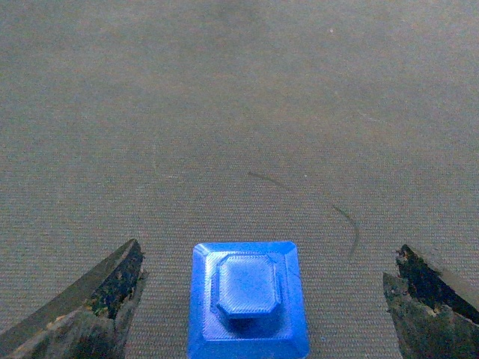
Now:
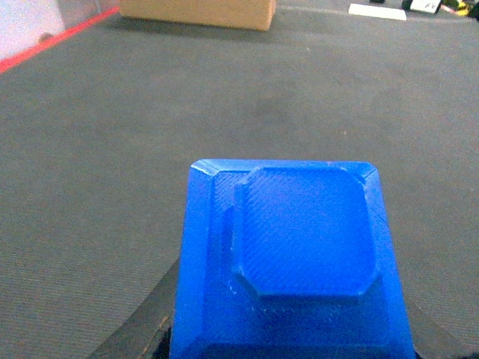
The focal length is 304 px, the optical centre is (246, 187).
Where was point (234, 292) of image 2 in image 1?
moved
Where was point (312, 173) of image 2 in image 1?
moved
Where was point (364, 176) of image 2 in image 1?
moved
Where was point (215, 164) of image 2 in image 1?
moved
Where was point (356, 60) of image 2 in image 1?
out of view
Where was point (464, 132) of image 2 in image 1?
[467, 26]
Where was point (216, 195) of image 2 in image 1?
moved
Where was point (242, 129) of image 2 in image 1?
[192, 42]
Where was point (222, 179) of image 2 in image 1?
moved
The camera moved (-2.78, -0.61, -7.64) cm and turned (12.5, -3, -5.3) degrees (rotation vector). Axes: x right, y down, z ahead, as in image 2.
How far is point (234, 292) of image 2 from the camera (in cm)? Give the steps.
Match in image 1: it moved, so can't triangulate
Depth ≈ 5.9 cm
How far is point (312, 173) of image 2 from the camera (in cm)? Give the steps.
Match in image 1: it moved, so can't triangulate
Depth ≈ 6.7 cm
